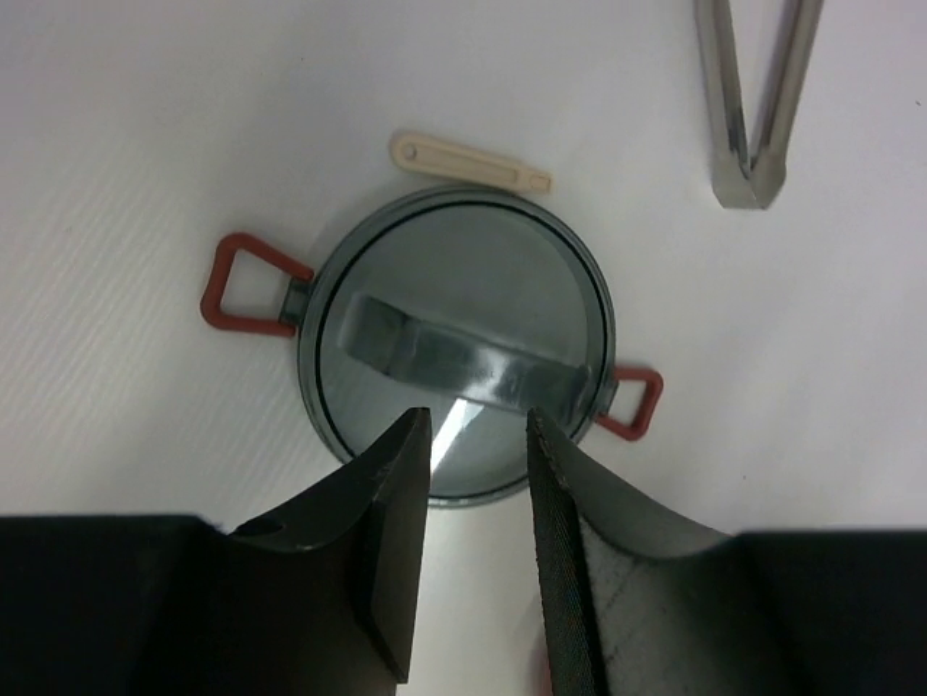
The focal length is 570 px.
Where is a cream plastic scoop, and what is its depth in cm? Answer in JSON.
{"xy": [420, 152], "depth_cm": 23.1}
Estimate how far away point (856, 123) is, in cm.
30.0
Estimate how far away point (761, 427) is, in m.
0.325
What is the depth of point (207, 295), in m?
0.216
